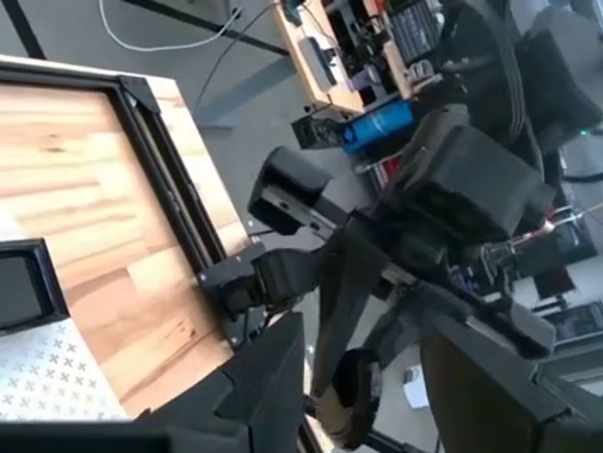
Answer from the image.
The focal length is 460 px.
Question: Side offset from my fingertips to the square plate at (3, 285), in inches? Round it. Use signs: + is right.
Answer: -9

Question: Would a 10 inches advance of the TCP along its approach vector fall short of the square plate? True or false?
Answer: false

